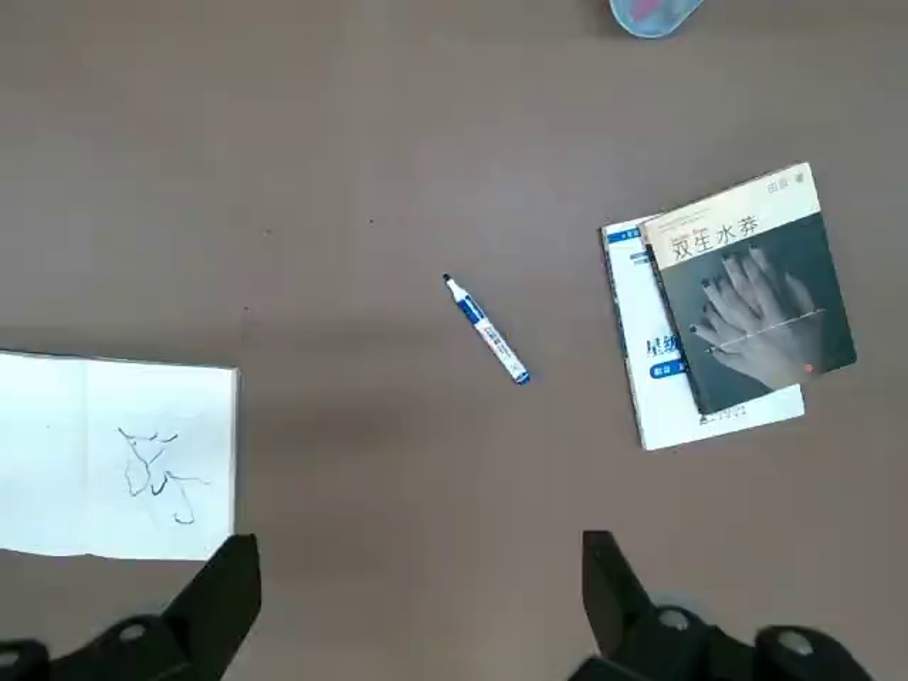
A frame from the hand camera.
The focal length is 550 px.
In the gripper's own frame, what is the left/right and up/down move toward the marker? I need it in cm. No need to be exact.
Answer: right by 4 cm, then up by 2 cm
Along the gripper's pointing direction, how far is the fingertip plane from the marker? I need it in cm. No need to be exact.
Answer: 40 cm
